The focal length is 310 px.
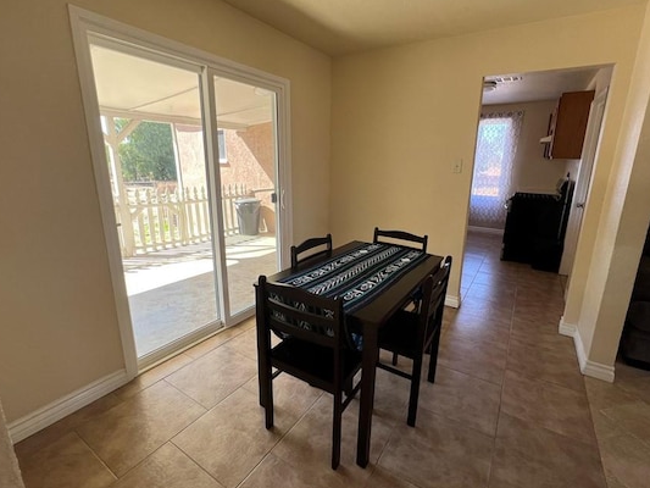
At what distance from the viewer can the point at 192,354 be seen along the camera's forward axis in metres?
2.31

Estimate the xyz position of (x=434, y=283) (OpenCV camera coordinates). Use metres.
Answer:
(0.54, 0.19, 1.53)

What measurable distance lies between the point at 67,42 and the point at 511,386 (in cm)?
307

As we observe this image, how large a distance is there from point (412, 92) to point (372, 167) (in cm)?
79

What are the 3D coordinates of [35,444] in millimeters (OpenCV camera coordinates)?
(-1415, 979, 1606)

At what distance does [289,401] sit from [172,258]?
3.27 meters

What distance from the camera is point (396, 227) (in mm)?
3180

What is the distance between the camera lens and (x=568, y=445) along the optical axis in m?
1.56

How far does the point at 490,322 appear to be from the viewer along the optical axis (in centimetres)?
271

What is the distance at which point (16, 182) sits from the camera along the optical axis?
4.70ft

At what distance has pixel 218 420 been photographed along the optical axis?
174 centimetres

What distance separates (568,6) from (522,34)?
1.07 ft

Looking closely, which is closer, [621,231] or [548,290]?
[621,231]

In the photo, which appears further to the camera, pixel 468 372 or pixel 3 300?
pixel 468 372

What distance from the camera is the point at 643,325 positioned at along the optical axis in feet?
6.48

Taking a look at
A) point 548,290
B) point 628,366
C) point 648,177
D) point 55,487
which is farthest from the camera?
point 548,290

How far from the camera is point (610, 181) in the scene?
7.10ft

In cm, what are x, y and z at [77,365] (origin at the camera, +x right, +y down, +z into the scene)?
(-136, 66, 178)

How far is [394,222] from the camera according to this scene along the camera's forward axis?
10.5ft

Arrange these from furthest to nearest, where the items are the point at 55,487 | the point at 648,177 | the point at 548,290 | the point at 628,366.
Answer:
the point at 548,290
the point at 628,366
the point at 648,177
the point at 55,487

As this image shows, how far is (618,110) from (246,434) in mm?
3139

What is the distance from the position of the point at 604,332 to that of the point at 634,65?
1786 millimetres

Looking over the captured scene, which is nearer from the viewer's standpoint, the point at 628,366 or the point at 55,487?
the point at 55,487
